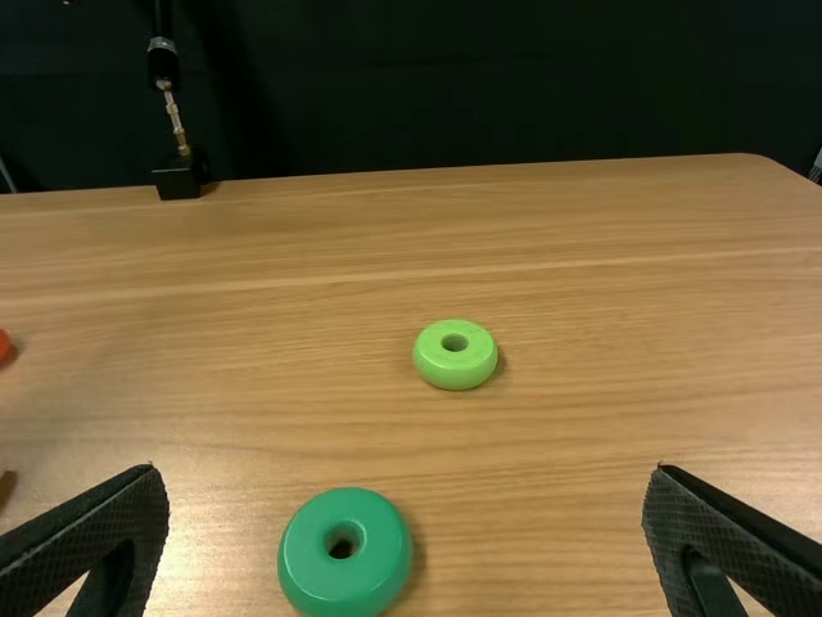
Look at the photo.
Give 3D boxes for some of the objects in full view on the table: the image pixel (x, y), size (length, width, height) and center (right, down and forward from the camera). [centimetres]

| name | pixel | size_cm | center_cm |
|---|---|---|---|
| light green ring | [456, 354] | [5.0, 4.5, 2.1] | [2.8, 3.3, 31.7] |

